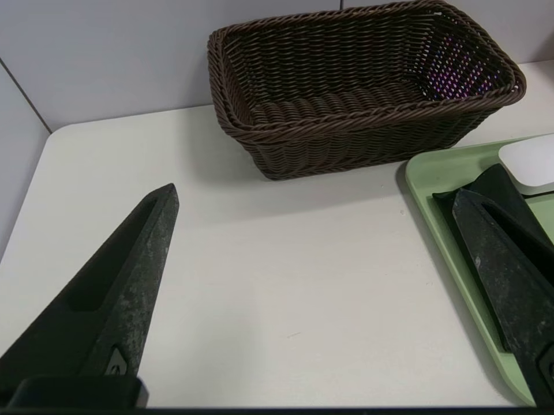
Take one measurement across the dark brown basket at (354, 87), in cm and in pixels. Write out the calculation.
True size ≈ 29.6 cm
Opposite edges: (214, 107), (515, 64)
Size in pixels = √((515 - 214)² + (107 - 64)²) = 304 px
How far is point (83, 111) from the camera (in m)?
0.492
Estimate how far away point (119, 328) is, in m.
0.076
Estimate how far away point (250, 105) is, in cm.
48.0
